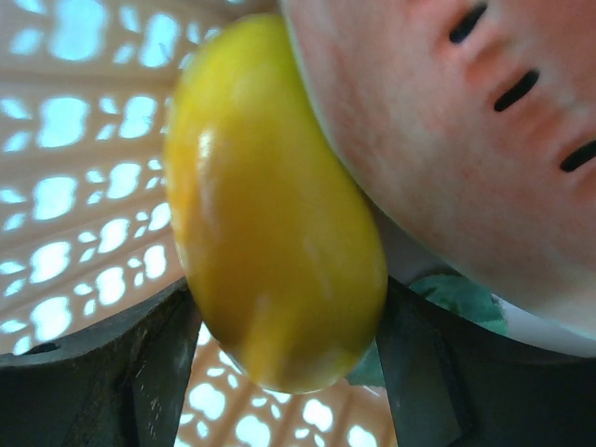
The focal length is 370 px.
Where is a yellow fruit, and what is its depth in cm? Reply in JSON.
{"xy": [277, 241], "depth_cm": 9.9}
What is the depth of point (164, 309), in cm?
10.2
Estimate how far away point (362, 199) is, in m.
0.103
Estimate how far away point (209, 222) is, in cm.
10.0
